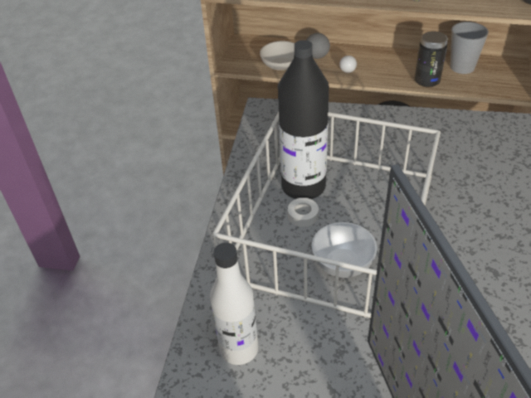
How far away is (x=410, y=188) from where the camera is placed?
1.814 feet

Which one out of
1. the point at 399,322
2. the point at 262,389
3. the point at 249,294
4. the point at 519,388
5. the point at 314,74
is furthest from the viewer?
the point at 314,74

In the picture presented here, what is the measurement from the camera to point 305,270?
0.929m

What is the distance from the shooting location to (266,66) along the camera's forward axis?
1.578 m

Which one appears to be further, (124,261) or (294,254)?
(124,261)

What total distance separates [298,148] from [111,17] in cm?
241.1

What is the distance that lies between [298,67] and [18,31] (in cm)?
257.7

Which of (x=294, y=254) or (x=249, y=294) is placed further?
(x=294, y=254)

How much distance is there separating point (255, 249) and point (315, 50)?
69.1 cm

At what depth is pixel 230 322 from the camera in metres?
0.830

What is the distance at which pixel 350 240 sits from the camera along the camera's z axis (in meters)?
1.055

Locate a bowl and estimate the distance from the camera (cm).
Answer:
[344,247], 105.8 cm

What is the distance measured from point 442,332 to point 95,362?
4.473 ft

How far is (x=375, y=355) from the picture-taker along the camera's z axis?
0.772 metres

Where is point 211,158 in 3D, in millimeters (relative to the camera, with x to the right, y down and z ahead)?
(-209, -154, 2299)

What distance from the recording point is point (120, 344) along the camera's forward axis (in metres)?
1.731

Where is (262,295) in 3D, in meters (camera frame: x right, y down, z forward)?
(-0.005, 0.161, 1.000)

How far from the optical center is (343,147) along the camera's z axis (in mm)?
1262
